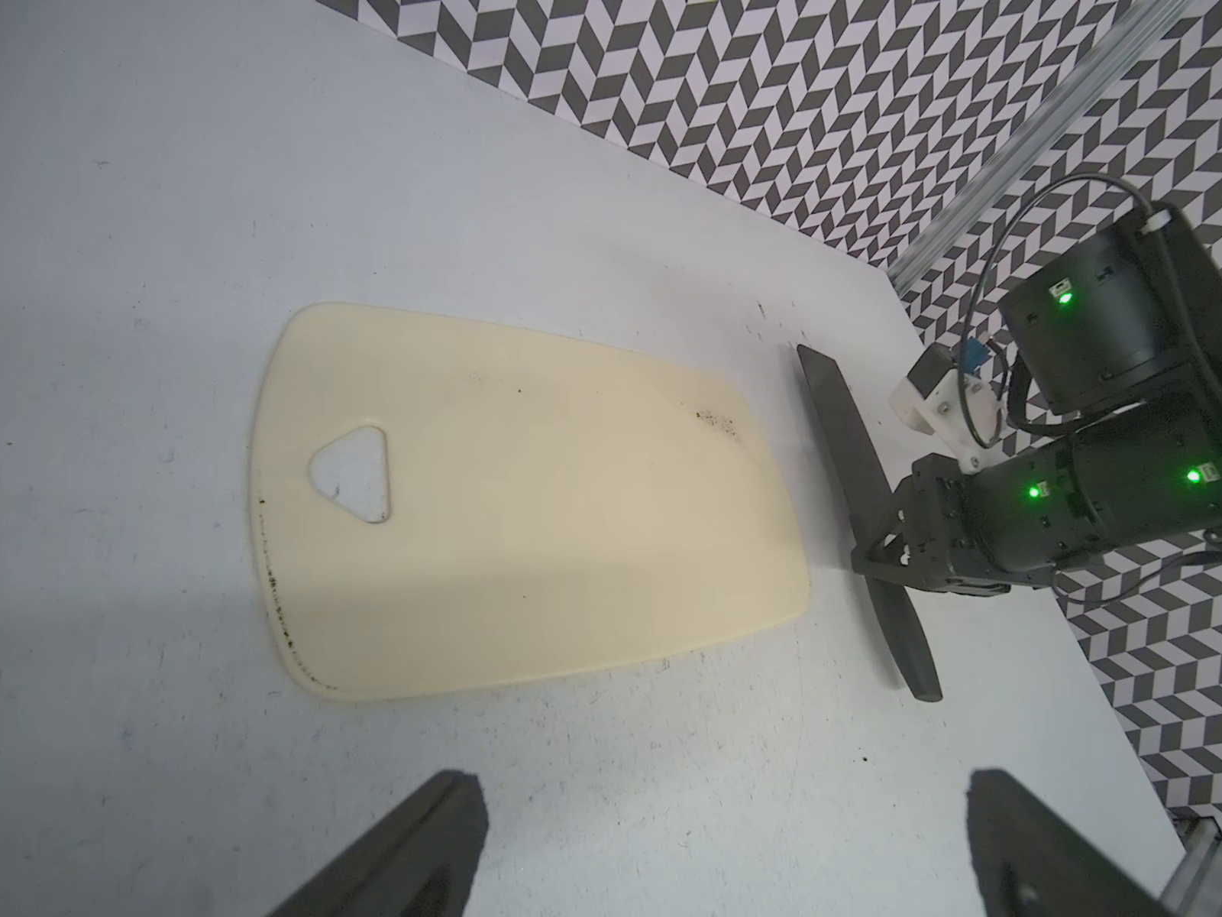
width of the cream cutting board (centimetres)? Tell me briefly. Close to 20.0 cm.
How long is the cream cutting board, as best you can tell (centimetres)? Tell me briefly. 32.6 cm end to end.
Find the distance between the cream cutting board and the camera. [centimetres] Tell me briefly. Roughly 28.7 cm from the viewpoint.
